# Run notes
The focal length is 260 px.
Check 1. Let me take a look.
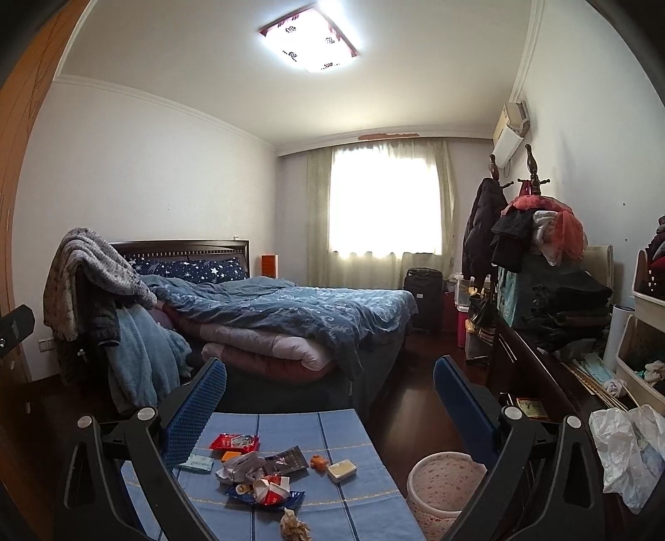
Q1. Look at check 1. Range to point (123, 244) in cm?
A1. Point (123, 244) sits about 165.0 cm away.

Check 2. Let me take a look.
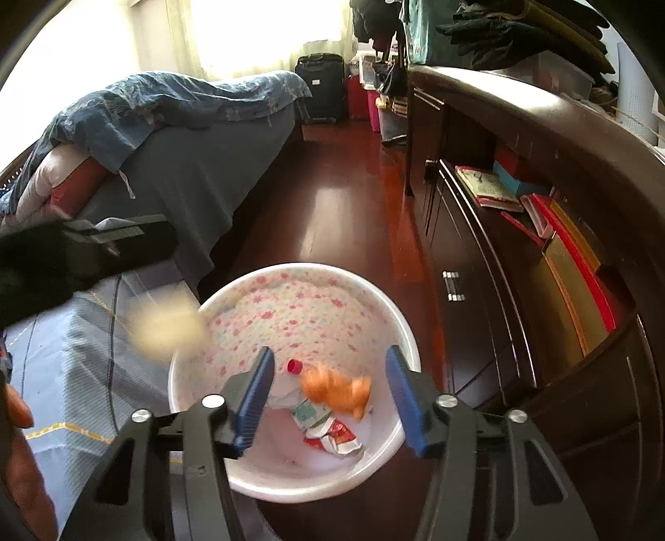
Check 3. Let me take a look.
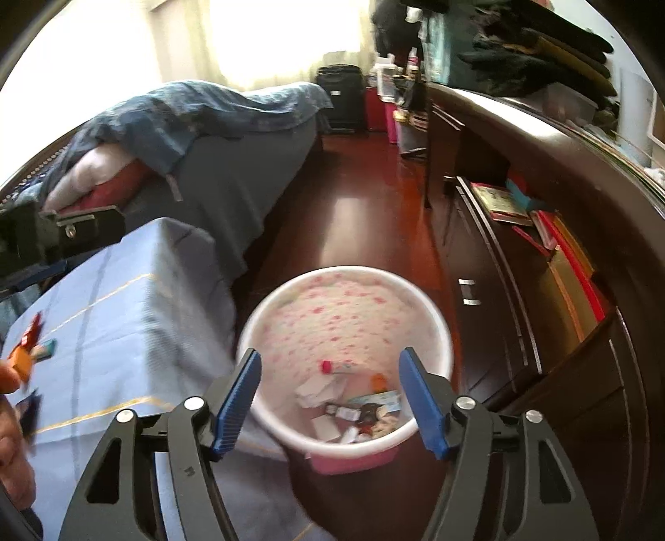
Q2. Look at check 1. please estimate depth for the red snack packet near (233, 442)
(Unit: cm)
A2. Looks like 48.1 cm.

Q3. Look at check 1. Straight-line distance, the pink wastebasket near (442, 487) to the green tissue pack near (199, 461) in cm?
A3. The distance is about 65.9 cm.

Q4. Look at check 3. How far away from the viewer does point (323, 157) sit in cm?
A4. 175.1 cm.

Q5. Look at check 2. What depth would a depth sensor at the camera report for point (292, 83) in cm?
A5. 119.0 cm from the camera.

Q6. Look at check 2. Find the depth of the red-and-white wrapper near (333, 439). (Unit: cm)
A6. 33.2 cm, roughly.

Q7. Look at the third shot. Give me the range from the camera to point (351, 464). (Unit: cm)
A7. Maybe 38.2 cm.

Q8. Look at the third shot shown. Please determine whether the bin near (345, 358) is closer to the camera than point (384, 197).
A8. yes

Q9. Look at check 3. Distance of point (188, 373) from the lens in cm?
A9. Roughly 22.8 cm.

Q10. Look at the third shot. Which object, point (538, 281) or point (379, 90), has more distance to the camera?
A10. The farther one is point (379, 90).

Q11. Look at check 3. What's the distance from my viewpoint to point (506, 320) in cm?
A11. Point (506, 320) sits about 36.2 cm away.

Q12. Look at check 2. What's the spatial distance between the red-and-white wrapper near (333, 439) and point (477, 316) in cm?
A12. I get 31.5 cm.

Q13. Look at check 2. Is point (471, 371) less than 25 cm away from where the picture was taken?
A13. no

